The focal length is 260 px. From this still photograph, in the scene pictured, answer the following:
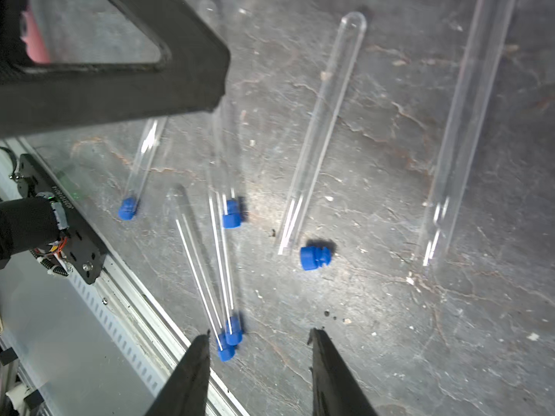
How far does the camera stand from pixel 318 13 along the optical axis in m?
0.167

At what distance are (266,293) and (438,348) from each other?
0.127 metres

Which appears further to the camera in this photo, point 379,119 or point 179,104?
point 379,119

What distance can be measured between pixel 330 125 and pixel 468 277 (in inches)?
4.76

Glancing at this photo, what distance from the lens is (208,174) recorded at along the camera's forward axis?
0.225m

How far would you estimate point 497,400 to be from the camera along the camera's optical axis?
0.170 metres

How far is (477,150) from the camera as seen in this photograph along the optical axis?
0.491 feet

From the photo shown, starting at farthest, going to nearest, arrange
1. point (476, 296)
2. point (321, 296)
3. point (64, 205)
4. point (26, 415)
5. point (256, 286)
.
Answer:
point (26, 415) > point (64, 205) > point (256, 286) > point (321, 296) > point (476, 296)

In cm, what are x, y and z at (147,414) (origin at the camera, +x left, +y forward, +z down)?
(3.3, 6.3, 4.9)

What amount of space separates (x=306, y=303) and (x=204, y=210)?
118mm

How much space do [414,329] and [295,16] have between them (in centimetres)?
21.2

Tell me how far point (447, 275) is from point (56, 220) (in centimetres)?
42.4

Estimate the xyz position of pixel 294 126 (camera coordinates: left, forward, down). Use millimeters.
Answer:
(-12, 187, -55)

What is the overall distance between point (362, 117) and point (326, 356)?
0.135 m

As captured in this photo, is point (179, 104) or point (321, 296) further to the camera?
point (321, 296)

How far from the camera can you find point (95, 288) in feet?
1.123

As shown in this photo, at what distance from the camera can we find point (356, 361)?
0.668 feet

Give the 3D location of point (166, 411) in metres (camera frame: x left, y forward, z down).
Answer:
(0.028, 0.063, 0.048)

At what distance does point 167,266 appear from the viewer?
272mm

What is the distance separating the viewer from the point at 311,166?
0.187 m

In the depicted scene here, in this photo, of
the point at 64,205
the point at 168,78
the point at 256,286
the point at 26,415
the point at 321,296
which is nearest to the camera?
the point at 168,78

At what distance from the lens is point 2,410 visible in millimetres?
618

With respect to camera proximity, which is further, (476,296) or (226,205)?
(226,205)
